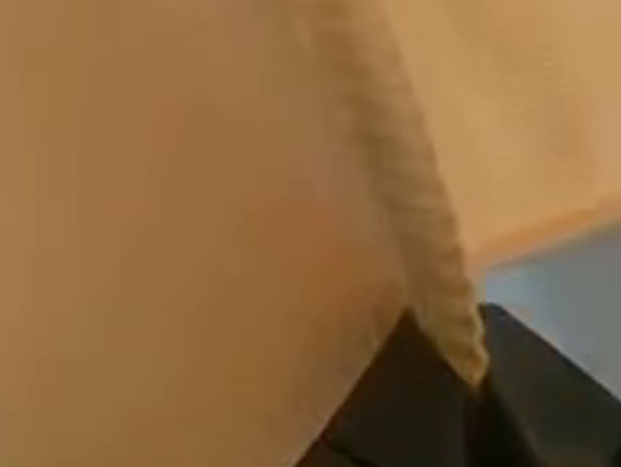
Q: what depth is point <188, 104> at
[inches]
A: 7.4 in
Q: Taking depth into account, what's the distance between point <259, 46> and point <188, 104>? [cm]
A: 1.8 cm
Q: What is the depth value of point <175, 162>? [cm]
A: 18.7 cm
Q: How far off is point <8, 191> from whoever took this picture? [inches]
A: 6.9 in
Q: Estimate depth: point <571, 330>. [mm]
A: 224 mm
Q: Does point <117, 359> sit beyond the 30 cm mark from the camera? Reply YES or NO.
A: NO
